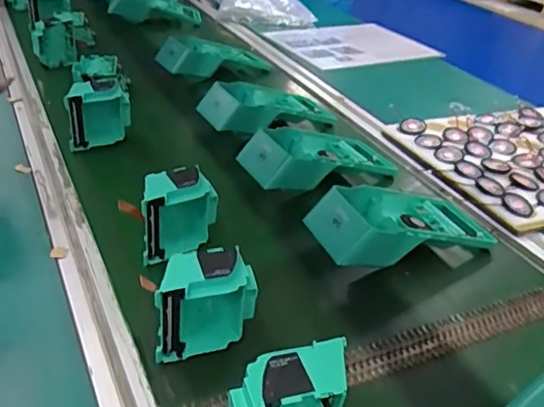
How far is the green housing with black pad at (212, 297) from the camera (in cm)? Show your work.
Endpoints: (206, 248), (206, 353)
Actual size ≈ 8.1 cm
Apparent size = 353 - 248 = 105 px
Focal length ≈ 550 px
Depth = focal length · actual size / apparent size = 550 · 8.1 / 105 = 42.4 cm
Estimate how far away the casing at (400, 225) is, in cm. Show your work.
Endpoints: (303, 223), (486, 230)
Actual size ≈ 18.5 cm
Apparent size = √((486 - 303)² + (230 - 223)²) = 183 px
Depth = focal length · actual size / apparent size = 550 · 18.5 / 183 = 55.6 cm
